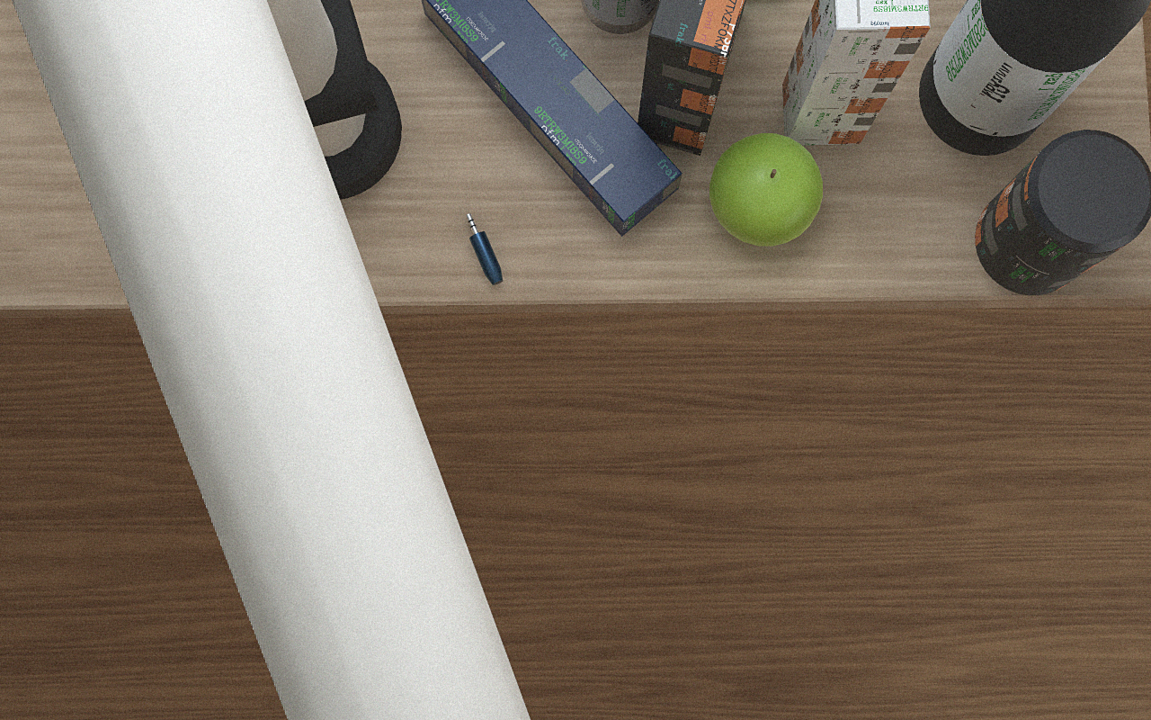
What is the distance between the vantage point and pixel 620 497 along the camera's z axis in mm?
1828

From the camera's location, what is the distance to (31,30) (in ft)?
1.081

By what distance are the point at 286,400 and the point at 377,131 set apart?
622 mm

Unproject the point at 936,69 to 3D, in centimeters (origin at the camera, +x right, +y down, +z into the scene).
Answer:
(20.6, -16.6, 92.4)

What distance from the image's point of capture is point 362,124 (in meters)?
0.930

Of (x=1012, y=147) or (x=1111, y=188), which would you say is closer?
(x=1111, y=188)

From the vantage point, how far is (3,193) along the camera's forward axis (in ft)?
3.158

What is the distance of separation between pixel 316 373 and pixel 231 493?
0.031 metres

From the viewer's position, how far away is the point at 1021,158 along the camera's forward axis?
96.6 centimetres

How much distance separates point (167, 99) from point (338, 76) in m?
0.512

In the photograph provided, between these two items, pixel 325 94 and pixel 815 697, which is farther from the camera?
pixel 815 697

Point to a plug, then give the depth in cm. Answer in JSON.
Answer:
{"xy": [485, 253], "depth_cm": 94.6}

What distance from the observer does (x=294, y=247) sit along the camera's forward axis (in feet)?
1.082

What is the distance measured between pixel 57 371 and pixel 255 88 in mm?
1611

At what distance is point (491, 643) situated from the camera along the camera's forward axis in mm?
352

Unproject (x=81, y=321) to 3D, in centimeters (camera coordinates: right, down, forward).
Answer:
(-56.8, -4.4, 185.9)

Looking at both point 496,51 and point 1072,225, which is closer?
point 1072,225

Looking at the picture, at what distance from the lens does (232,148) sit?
1.066ft
